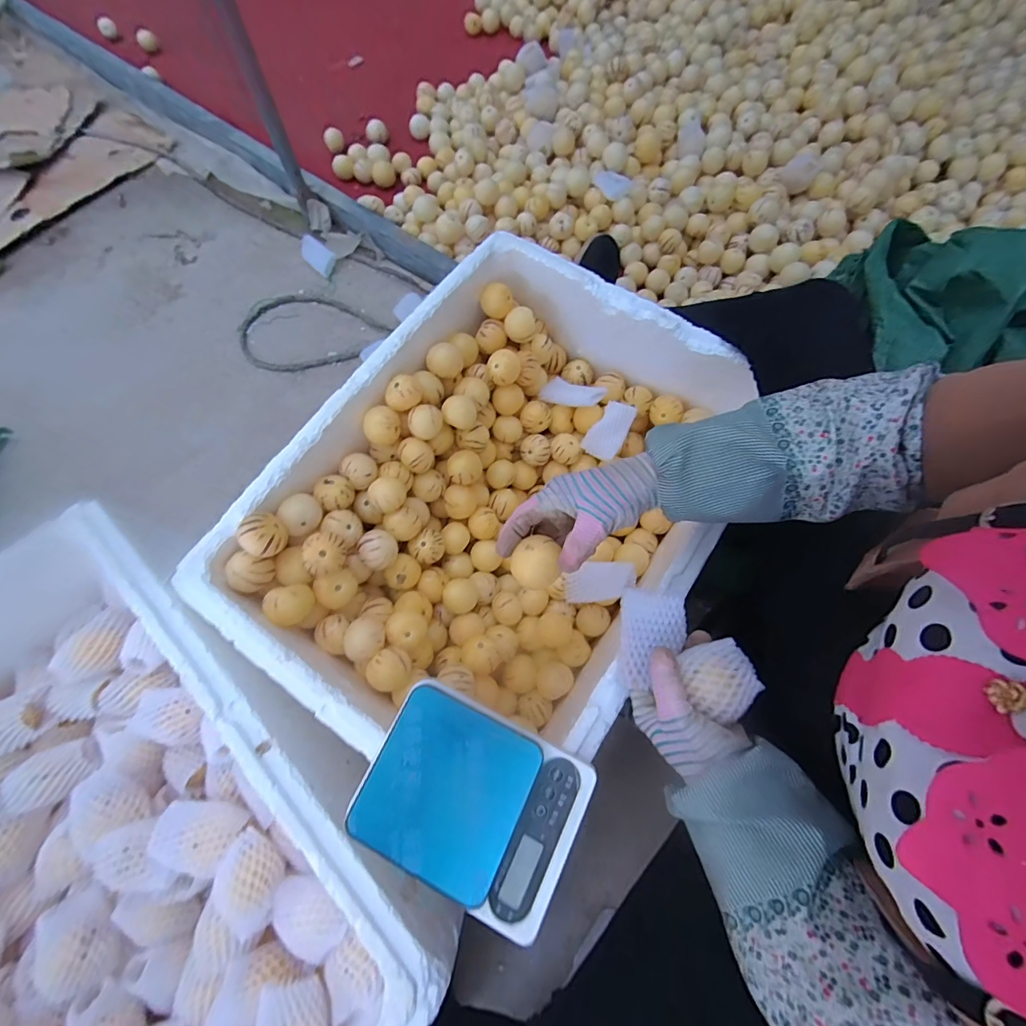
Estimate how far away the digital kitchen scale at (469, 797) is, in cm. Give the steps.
Edges: (370, 763), (563, 870)
True span ≈ 17.7 cm
Span in pixels = sqrt((563 - 370)^2 + (870 - 763)^2) = 221 px
Focal length ≈ 460 px
Depth = focal length * true span / span in pixels = 460 * 17.7 / 221 = 36.8 cm
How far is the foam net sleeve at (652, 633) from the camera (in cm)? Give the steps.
Edges: (647, 590), (646, 691)
True span ≈ 8.7 cm
Span in pixels = sqrt((647 - 646)^2 + (691 - 590)^2) = 101 px
Depth = focal length * true span / span in pixels = 460 * 8.7 / 101 = 39.6 cm
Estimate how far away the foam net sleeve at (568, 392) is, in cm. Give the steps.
Edges: (543, 387), (601, 401)
True span ≈ 8.6 cm
Span in pixels = sqrt((601 - 543)^2 + (401 - 387)^2) = 60 px
Depth = focal length * true span / span in pixels = 460 * 8.6 / 60 = 65.9 cm
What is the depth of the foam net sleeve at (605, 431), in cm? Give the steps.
Edges: (626, 404), (594, 457)
True span ≈ 8.6 cm
Span in pixels = sqrt((626 - 594)^2 + (457 - 404)^2) = 62 px
Depth = focal length * true span / span in pixels = 460 * 8.6 / 62 = 63.8 cm
